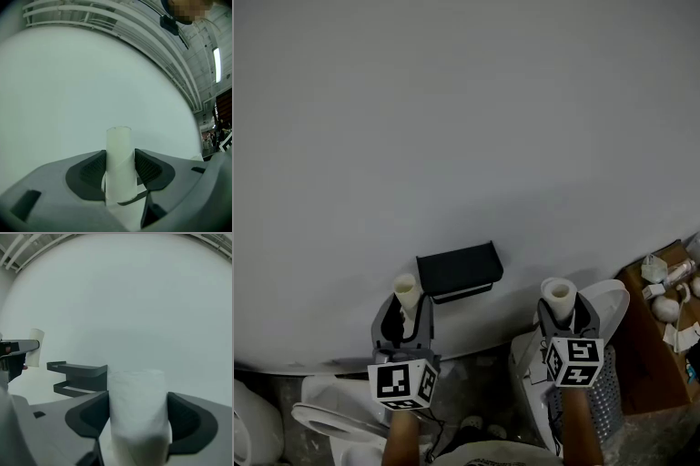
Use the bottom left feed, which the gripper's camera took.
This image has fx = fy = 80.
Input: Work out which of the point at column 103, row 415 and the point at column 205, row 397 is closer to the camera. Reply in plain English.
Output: The closer one is the point at column 103, row 415.
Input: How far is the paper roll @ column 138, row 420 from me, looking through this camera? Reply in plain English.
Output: Somewhere near 0.061 metres.
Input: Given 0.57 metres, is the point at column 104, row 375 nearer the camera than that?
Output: Yes
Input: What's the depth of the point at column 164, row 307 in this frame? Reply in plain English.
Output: Maybe 0.259 metres.
